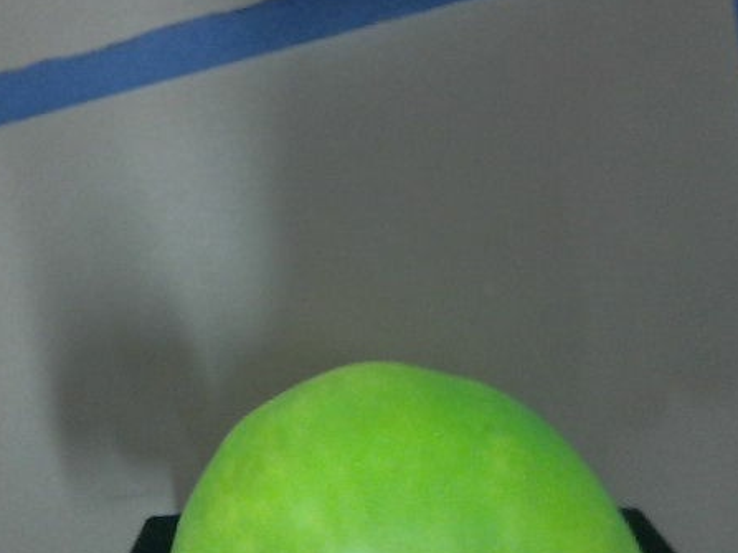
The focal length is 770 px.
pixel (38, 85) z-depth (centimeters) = 15.9
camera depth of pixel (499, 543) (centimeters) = 11.6
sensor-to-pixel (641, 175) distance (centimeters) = 16.7
